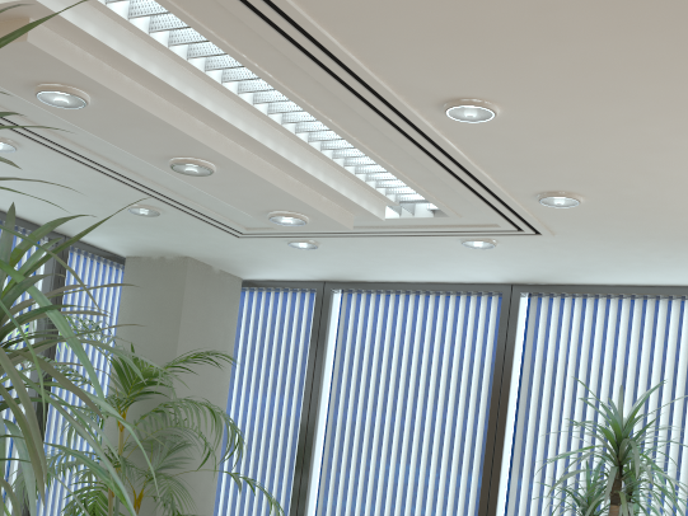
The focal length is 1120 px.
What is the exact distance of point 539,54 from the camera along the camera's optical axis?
4198mm

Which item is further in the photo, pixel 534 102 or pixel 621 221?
pixel 621 221

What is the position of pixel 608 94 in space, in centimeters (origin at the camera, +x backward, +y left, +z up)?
(-452, -100, 61)

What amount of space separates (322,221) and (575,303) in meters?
2.68

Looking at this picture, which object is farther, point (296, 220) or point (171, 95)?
point (296, 220)

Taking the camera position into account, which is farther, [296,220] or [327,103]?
[296,220]

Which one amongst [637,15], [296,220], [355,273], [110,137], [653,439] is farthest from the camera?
[355,273]

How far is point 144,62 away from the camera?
14.5 feet

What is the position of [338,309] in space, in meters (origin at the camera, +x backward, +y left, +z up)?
(-9.01, 0.04, -0.41)

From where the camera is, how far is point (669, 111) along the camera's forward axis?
463 centimetres

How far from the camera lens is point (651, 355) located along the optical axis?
25.8ft

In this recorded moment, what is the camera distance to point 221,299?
29.4 ft

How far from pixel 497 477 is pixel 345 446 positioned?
4.22 feet

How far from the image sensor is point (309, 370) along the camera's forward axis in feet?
28.9

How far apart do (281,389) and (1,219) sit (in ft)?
8.81

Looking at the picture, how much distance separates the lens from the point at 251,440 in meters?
9.08

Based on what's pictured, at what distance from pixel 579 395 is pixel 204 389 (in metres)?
2.84

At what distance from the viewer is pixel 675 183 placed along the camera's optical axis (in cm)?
554

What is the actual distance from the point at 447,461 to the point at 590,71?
448 centimetres

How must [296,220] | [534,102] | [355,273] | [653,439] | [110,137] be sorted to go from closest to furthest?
[534,102]
[110,137]
[296,220]
[653,439]
[355,273]

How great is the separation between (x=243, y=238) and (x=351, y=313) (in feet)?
5.18

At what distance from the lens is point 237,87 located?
193 inches

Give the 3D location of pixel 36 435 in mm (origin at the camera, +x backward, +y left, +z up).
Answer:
(-1095, 309, -176)
